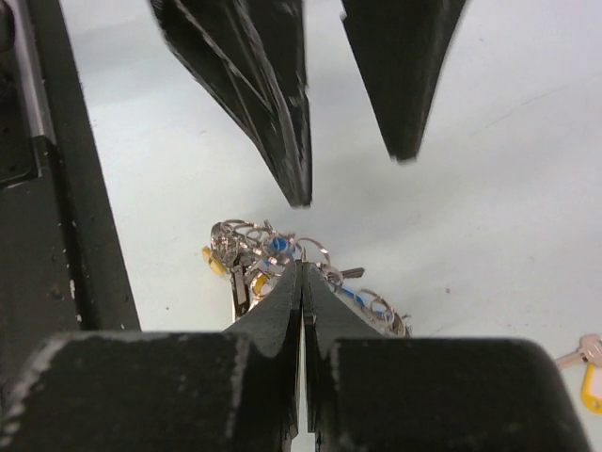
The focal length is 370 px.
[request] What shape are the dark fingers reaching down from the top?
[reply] They are long and taper toward narrow, blunt tips.
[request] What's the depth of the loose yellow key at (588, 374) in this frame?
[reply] 11.8 inches
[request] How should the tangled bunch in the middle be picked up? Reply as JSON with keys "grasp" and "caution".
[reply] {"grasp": "pinch a thick part of the bunch from above", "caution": "lift slowly so loose parts do not snag or slip"}
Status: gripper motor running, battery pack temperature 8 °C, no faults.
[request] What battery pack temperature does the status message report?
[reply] 8 °C
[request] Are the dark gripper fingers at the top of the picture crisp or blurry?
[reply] Somewhat blurry
